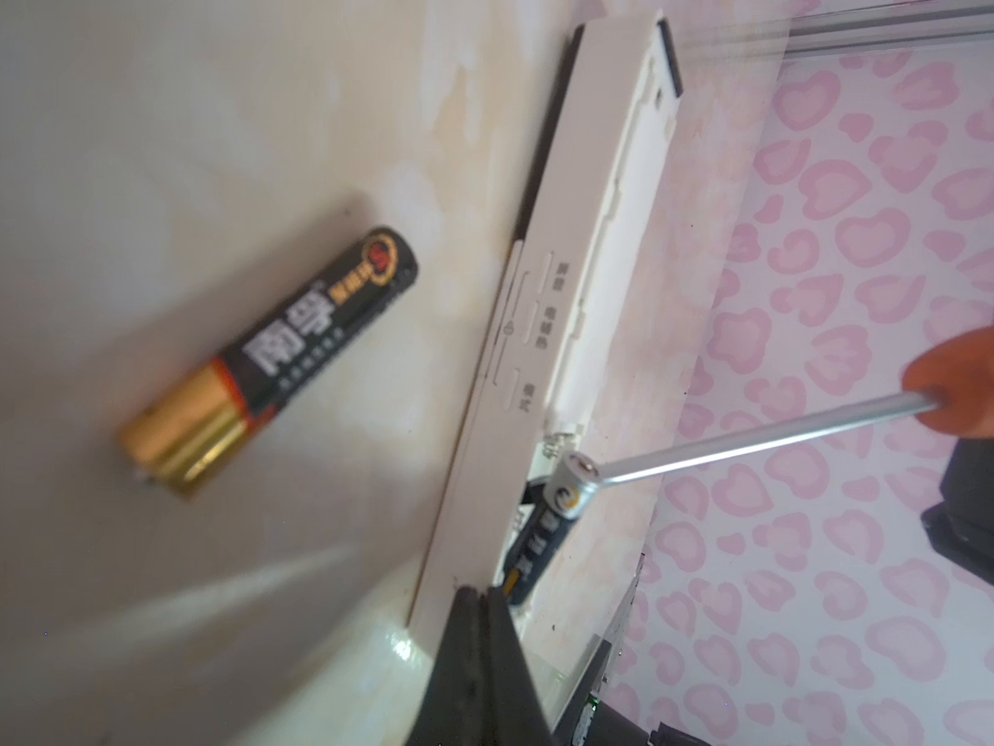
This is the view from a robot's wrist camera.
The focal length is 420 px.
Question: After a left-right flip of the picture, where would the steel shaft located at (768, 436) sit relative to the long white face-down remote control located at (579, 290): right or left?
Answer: left

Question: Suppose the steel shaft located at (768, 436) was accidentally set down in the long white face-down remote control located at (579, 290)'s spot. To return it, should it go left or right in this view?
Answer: right

